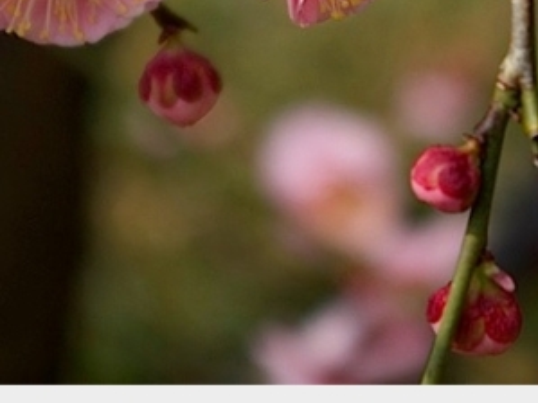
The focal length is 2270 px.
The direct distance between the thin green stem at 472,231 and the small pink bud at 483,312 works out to 1.4 centimetres.
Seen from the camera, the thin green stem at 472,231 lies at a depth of 23.3 centimetres.
